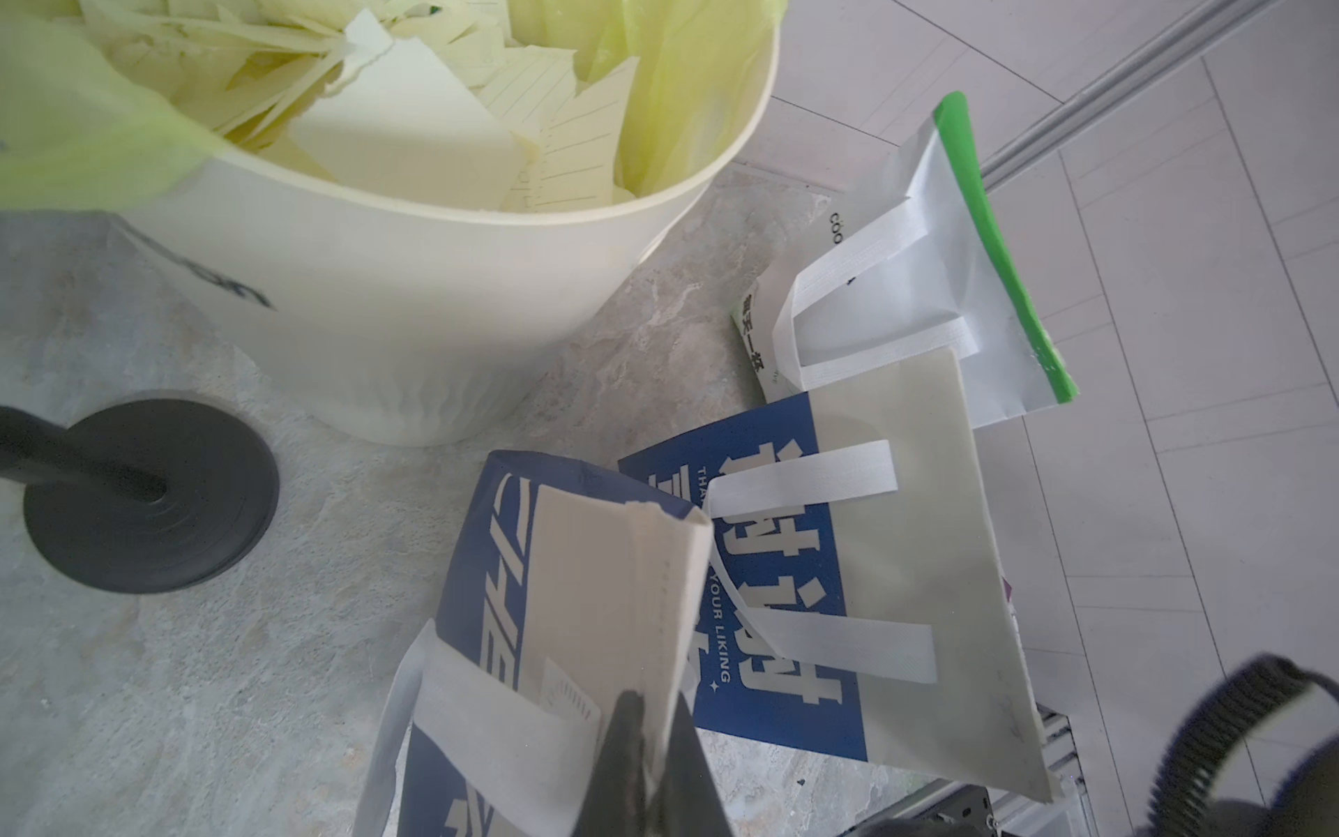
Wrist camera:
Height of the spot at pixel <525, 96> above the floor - 211 mm
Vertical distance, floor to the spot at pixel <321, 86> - 221 mm
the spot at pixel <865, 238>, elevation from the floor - 201 mm
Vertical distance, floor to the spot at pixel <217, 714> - 0 mm
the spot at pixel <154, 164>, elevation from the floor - 294 mm
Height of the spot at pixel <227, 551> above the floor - 17 mm
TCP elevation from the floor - 301 mm
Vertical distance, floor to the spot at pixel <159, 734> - 0 mm
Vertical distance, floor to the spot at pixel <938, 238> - 237 mm
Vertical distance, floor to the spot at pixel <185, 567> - 18 mm
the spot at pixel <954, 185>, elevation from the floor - 257 mm
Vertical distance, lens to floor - 395 mm
